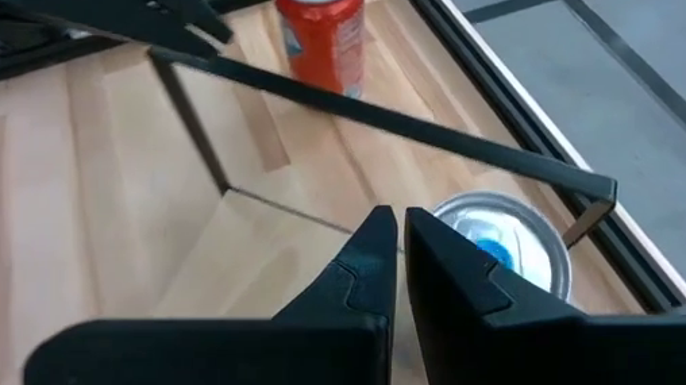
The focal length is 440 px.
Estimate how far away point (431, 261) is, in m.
0.079
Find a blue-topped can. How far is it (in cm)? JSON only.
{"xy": [498, 223], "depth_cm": 15.1}
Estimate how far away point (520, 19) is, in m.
1.700
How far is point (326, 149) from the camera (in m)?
0.379
